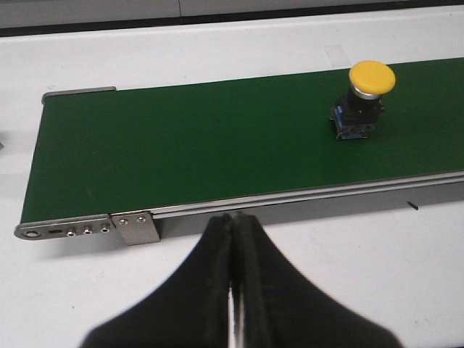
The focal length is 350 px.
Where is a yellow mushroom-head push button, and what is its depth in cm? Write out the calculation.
Pixel: (357, 110)
Edges: (344, 139), (380, 62)
Size in pixels = √((380 − 344)² + (139 − 62)²) = 85 px
Real size ≈ 8.0 cm
Distance from the camera = focal length × real size / size in pixels = 350 × 8.0 / 85 = 32.9 cm
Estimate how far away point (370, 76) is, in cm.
29.7
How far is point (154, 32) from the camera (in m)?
0.553
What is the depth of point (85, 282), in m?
0.346
